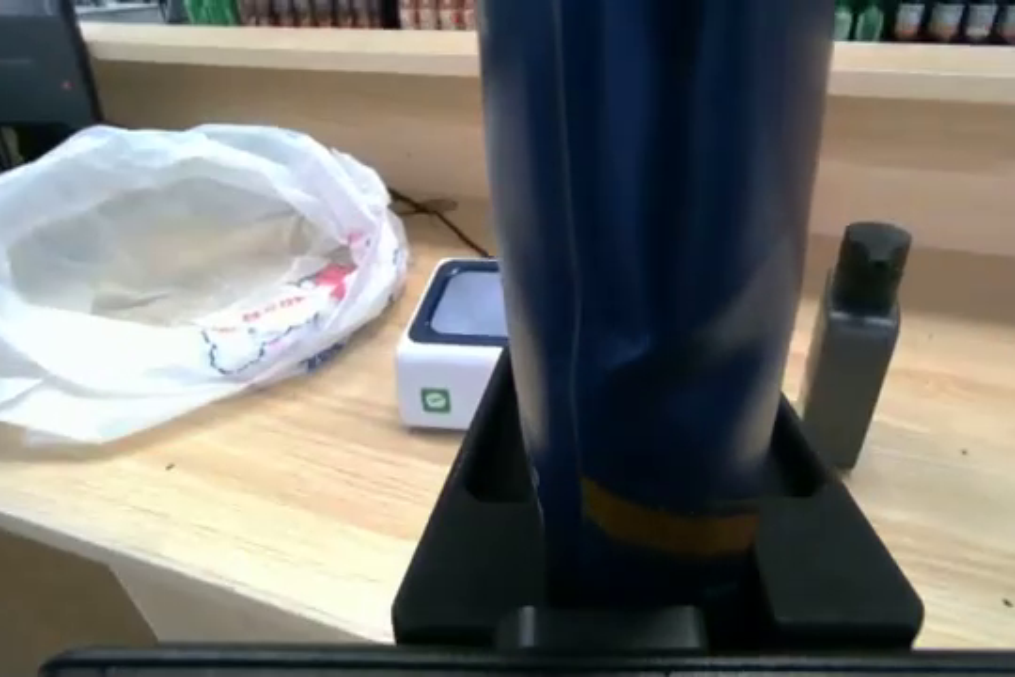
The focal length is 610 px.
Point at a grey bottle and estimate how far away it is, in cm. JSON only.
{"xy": [856, 330], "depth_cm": 30.1}
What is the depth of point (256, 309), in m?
0.530
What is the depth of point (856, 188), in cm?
59.6
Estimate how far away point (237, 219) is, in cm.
60.3
